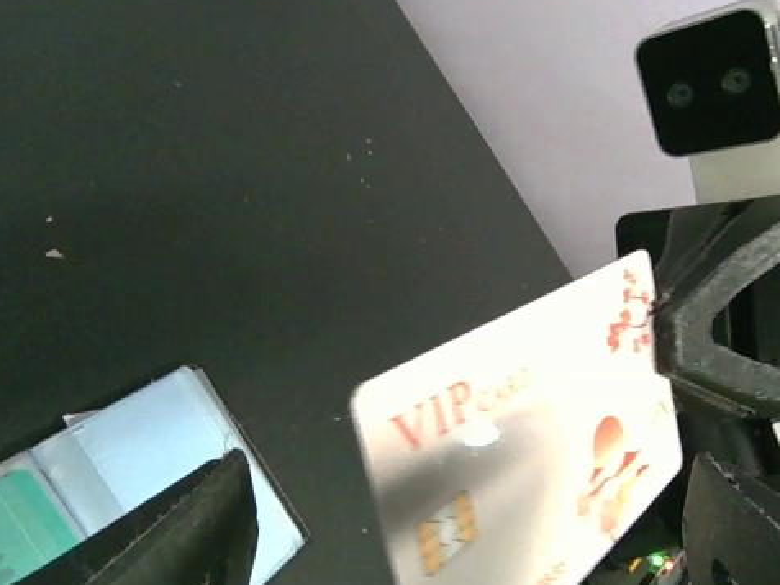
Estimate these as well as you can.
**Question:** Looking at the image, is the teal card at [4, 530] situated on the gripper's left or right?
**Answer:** From the hand's current position, the teal card at [4, 530] is to the left.

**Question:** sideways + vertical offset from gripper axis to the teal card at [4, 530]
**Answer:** The sideways and vertical offset from the gripper's axis to the teal card at [4, 530] is 0.154 m to the left and 0.096 m down.

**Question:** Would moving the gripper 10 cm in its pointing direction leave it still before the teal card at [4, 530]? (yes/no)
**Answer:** no

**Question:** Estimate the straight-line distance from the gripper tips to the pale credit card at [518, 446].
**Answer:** From the end effector fingertips to the pale credit card at [518, 446] it is 0.015 m.

